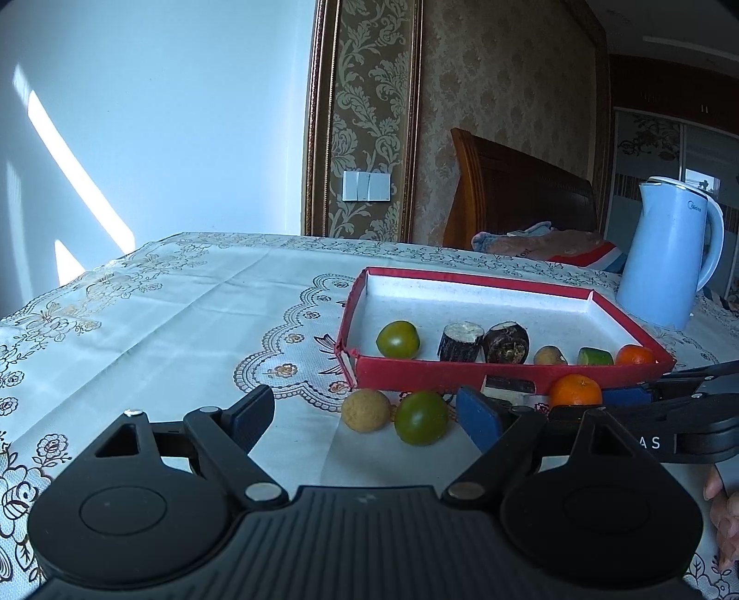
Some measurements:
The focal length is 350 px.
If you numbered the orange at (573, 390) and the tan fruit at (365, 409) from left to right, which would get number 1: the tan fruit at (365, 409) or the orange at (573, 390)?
the tan fruit

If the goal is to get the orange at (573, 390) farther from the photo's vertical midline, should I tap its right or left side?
left

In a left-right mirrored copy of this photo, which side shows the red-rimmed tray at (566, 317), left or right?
left

